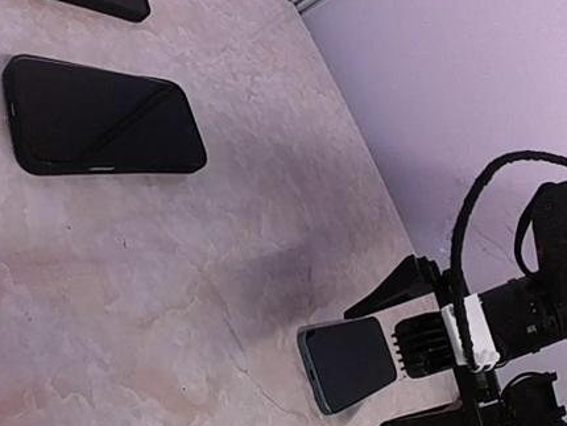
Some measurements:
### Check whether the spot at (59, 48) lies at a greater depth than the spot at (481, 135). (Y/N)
N.

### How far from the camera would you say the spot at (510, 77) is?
I'd say 68.8 centimetres.

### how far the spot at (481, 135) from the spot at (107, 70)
I get 62.1 centimetres.

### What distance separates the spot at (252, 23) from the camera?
Roughly 58.0 centimetres from the viewpoint.

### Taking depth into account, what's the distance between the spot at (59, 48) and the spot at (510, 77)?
I get 67.6 centimetres.

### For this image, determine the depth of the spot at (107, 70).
28.4 centimetres, roughly.

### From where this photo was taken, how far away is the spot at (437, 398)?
Around 53.9 centimetres.

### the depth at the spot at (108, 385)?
It's roughly 20.5 centimetres from the lens.

